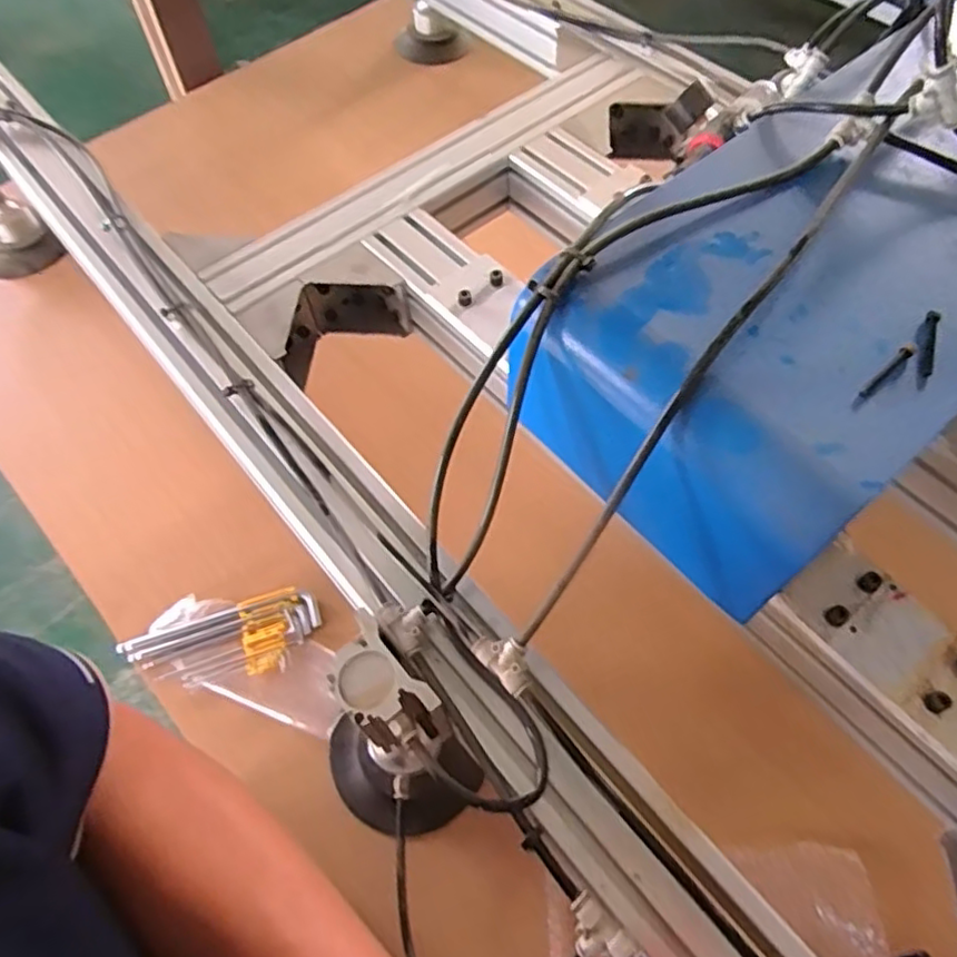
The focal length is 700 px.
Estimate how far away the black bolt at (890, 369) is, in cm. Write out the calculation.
Opposite edges: (914, 345), (860, 401)
True size ≈ 4.6 cm
Size in the image = √((914 − 860)² + (401 − 345)²) = 78 px
Depth = focal length × true size / size in the image = 700 × 4.6 / 78 = 41.3 cm
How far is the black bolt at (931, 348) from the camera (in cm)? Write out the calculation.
Opposite edges: (934, 311), (923, 378)
True size ≈ 4.1 cm
Size in the image = √((934 − 923)² + (378 − 311)²) = 68 px
Depth = focal length × true size / size in the image = 700 × 4.1 / 68 = 42.2 cm
